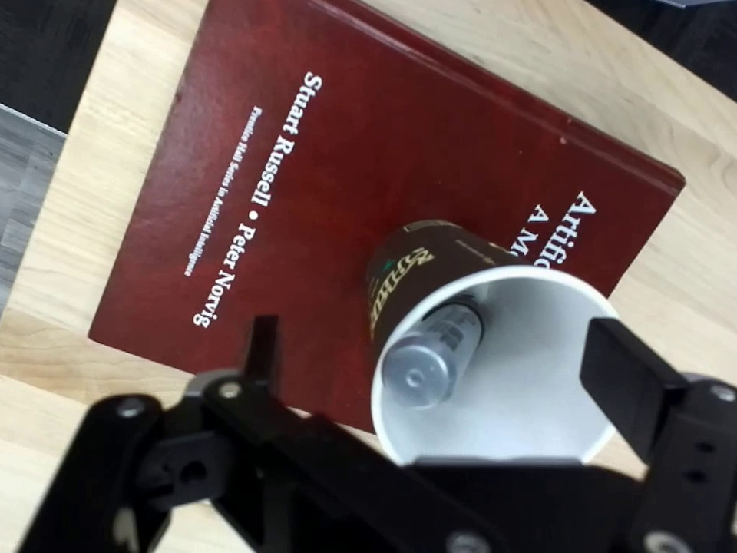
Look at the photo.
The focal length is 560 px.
Is the spot at [599, 75] nearer the camera than the maroon book at [355, 170] is? (yes/no)
no

Let me know the depth of the spot at [28, 466]. (Unit: metres) A rough figure will do.
0.33

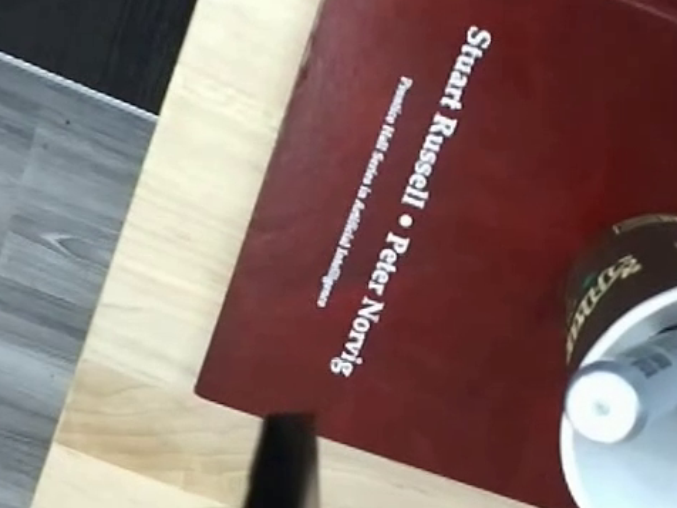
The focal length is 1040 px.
Is the slim grey cylindrical marker at [664, 379] nearer the camera than the spot at [589, 269] is? (yes/no)
yes

Let me know the depth of the thick maroon hardcover book at [586, 143]. (Unit: metres) A rough figure will do.
0.35

